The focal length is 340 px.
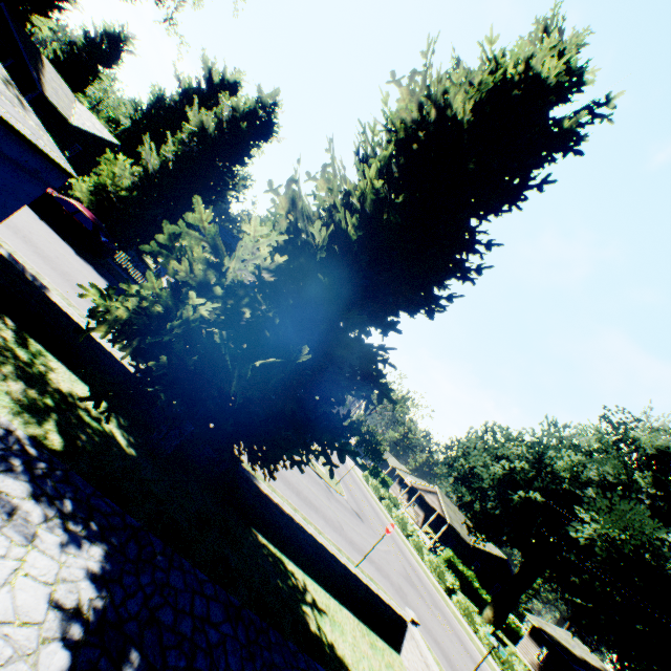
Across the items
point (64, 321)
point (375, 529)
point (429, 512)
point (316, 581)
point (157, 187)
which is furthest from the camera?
point (429, 512)

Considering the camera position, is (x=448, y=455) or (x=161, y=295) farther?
(x=448, y=455)

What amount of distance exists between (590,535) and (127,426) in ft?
99.3

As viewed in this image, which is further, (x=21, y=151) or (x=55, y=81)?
(x=55, y=81)

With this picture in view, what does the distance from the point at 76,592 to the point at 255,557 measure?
4.83 m

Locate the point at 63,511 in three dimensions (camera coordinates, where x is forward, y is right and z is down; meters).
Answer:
(4.96, -4.02, 2.59)

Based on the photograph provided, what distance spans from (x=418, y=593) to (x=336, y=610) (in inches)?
532

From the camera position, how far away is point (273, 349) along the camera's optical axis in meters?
6.66

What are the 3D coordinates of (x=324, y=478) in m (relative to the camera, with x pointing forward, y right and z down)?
(23.25, -0.76, 9.92)

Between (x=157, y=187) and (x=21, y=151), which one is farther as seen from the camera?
(x=157, y=187)

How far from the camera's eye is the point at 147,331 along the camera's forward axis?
7.20 meters

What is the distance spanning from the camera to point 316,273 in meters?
8.16

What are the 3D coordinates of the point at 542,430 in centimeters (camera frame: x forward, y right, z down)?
(3325, 2052, 940)

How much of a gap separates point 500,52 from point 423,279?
6.16m

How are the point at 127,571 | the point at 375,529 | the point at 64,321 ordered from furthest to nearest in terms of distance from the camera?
the point at 375,529 > the point at 64,321 > the point at 127,571

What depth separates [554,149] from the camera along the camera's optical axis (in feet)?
25.7

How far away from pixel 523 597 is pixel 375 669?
86.5 meters

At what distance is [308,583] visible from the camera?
9516 millimetres

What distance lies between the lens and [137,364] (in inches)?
313

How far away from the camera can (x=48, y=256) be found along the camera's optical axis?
13.0 metres

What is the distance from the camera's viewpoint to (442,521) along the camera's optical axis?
4891 cm

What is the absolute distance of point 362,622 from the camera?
10.4 meters

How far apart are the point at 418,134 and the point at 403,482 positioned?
202ft
